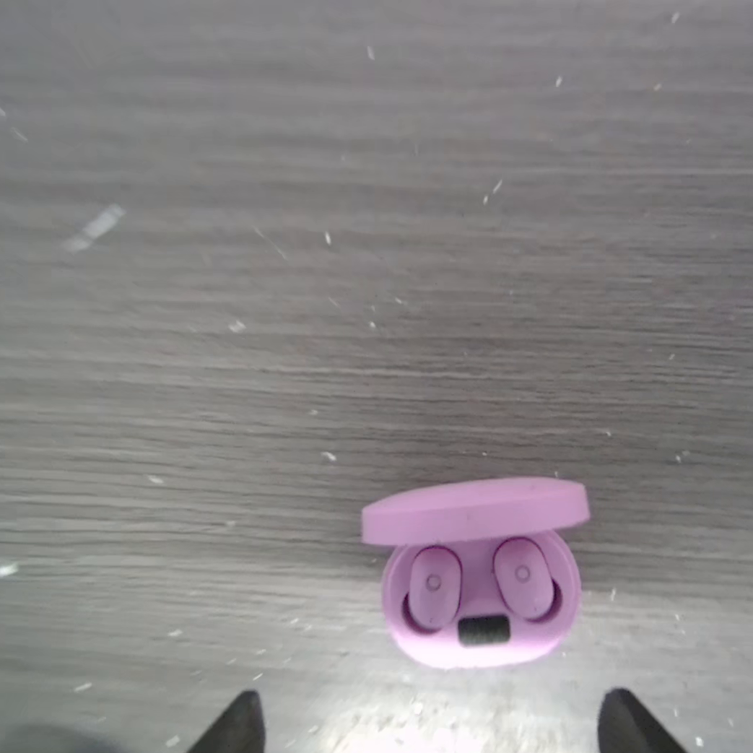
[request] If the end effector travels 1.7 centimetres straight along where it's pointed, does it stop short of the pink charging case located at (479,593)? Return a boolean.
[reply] True
